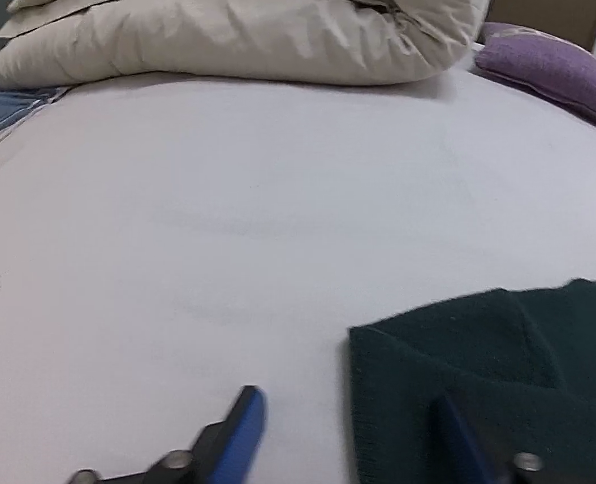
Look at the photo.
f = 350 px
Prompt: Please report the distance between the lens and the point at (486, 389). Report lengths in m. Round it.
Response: 0.10m

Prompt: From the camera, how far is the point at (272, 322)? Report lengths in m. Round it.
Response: 0.14m

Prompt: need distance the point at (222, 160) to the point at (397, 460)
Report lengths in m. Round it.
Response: 0.20m

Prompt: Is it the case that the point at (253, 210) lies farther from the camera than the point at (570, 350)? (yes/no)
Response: yes

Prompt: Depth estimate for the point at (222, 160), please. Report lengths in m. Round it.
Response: 0.23m

